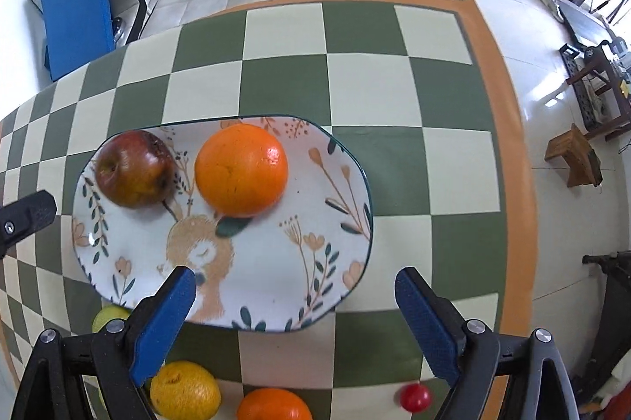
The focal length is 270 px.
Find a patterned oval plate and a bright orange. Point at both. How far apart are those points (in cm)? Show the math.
Patterned oval plate: pixel (275, 270), depth ≈ 19.7 cm
Bright orange: pixel (241, 168), depth ≈ 15.9 cm
Gap across the image ≈ 7.5 cm
Depth gap = 19.7 - 15.9 = 3.8 cm
Straight-line distance = √(gap across the image² + depth gap²) = √(7.5² + 3.8²) = 8.4 cm
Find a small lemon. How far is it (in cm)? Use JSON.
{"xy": [112, 311], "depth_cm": 17.9}
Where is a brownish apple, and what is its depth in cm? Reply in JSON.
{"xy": [134, 171], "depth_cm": 16.4}
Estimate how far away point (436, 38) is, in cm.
21.4
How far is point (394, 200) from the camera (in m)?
0.20
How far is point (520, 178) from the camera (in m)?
0.19
